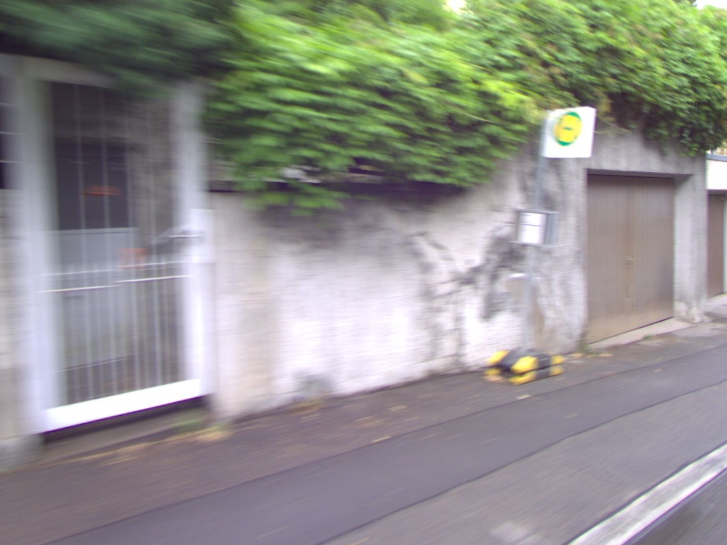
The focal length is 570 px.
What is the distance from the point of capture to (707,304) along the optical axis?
32.6 feet

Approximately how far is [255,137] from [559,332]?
15.2 ft

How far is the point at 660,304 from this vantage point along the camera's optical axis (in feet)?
30.7

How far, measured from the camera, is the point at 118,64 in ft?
9.64

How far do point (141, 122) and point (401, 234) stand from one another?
2436 mm

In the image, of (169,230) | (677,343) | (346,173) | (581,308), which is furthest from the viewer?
(677,343)

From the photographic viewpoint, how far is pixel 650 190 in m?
8.96

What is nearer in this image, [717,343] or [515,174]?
[515,174]

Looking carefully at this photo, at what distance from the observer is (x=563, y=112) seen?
5549 millimetres

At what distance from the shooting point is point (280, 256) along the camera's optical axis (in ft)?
14.1

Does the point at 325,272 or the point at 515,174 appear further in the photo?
the point at 515,174

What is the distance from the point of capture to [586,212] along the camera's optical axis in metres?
7.22

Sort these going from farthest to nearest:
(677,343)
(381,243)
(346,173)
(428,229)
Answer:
(677,343) > (428,229) > (381,243) > (346,173)

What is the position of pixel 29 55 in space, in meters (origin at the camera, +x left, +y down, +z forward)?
(1.82, -1.14, 2.99)

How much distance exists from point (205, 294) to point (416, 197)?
2.14m

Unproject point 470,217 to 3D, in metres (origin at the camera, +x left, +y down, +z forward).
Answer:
(-1.08, -0.54, 5.80)

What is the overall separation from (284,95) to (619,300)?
646 cm

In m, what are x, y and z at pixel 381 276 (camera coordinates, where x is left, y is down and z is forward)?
(-0.15, 0.03, 5.00)

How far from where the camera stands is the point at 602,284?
8.11m

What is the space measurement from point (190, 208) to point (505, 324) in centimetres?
367

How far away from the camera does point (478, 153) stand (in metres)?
5.28

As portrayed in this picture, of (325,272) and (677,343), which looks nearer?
(325,272)

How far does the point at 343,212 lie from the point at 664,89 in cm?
540
